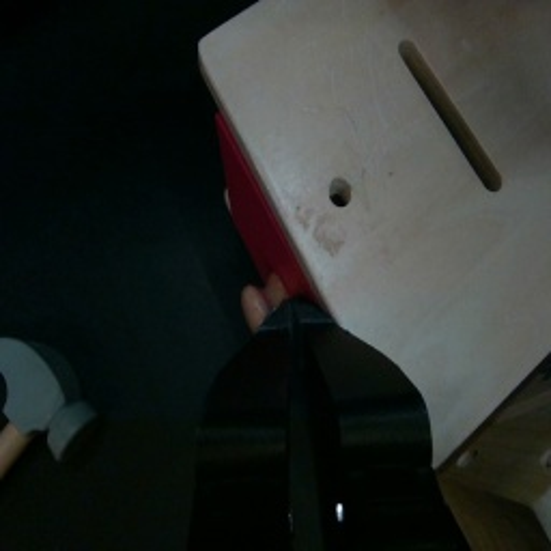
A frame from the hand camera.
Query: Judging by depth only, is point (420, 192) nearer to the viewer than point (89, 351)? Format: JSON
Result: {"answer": true}
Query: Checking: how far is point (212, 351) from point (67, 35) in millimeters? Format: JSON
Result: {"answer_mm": 208}
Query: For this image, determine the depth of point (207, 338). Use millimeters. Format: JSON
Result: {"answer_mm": 214}
